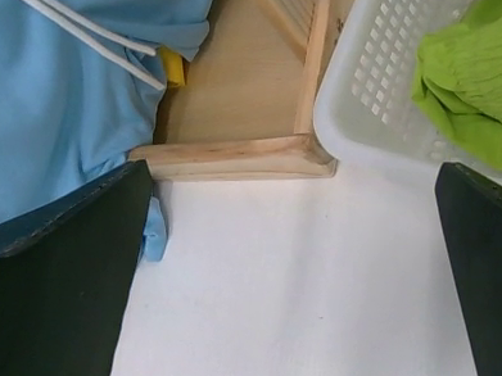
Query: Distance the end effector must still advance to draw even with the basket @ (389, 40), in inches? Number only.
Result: 7.9
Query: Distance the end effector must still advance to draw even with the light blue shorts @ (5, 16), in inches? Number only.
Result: 8.6
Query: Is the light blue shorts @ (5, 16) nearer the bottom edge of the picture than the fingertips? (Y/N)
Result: N
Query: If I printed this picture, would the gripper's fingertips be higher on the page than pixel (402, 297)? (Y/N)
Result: Y
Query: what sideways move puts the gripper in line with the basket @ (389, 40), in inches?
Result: 2.7 to the right
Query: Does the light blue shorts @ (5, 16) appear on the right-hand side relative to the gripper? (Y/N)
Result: N
